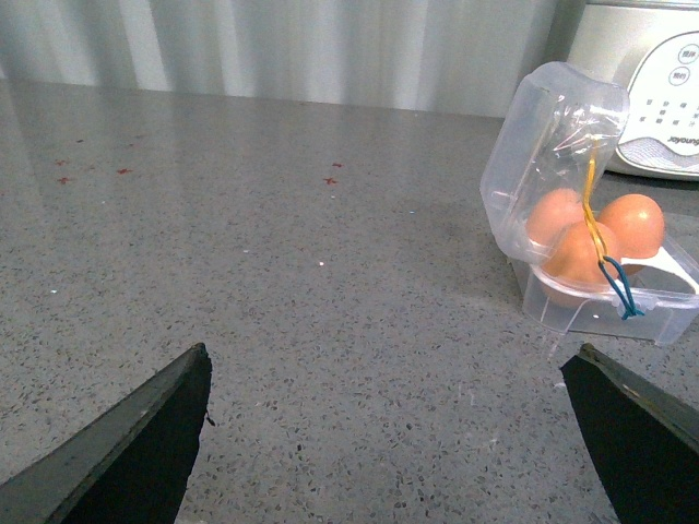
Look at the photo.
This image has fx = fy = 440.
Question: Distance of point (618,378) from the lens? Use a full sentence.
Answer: In this image, the depth of point (618,378) is roughly 8.5 centimeters.

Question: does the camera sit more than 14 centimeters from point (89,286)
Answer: Yes

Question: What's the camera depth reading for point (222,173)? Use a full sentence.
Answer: In this image, the depth of point (222,173) is roughly 45.6 centimeters.

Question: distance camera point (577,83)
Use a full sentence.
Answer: The depth at point (577,83) is 22.6 centimeters.

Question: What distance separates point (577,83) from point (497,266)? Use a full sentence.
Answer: Going straight from point (577,83) to point (497,266) covers 13.9 centimeters.

